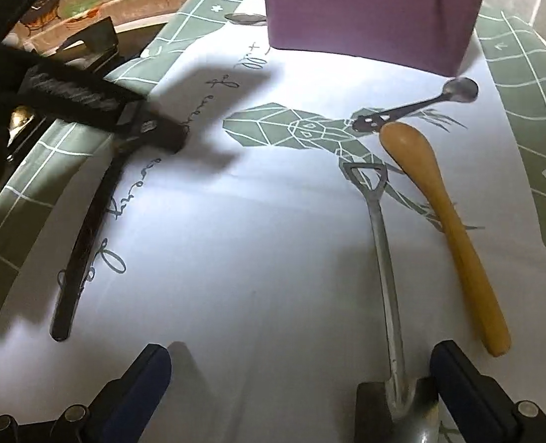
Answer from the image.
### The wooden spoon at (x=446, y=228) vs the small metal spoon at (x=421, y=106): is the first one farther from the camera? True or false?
False

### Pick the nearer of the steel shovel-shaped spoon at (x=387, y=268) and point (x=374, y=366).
Point (x=374, y=366) is closest.

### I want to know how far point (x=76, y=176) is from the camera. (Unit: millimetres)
Estimated at 179 mm.

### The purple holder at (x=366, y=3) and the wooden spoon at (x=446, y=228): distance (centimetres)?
roughly 19.1 cm

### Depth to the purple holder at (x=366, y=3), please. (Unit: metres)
0.192 m.

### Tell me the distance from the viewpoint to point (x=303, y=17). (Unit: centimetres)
The depth is 22.0 cm.

